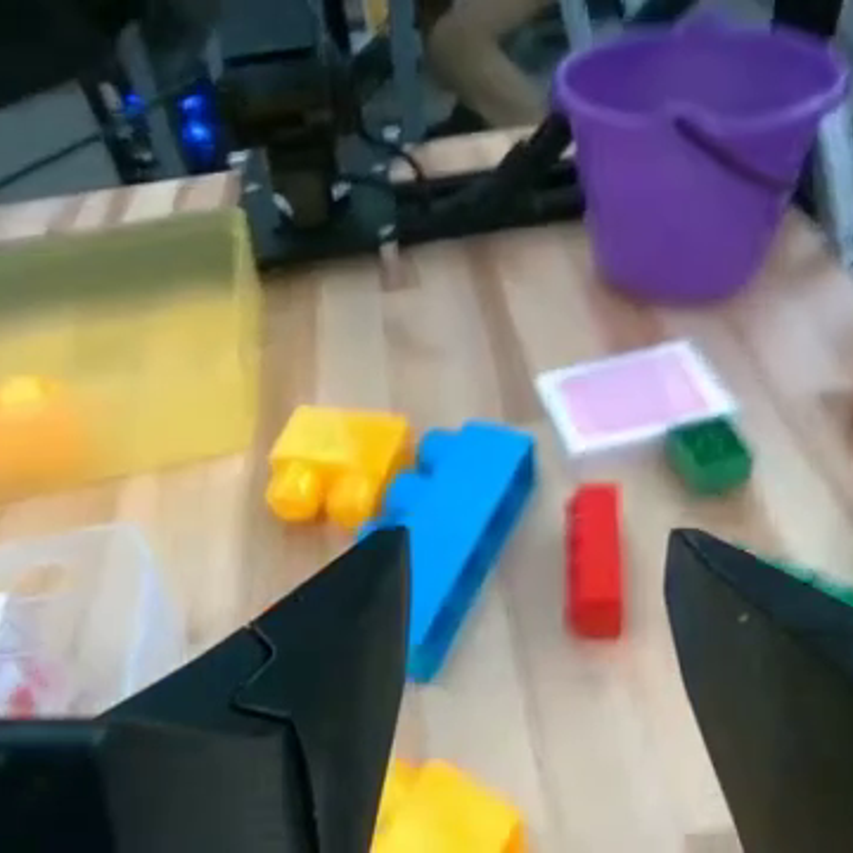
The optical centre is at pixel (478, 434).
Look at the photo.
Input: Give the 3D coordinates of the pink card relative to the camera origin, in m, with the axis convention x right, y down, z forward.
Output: [0.077, -0.019, 0.418]
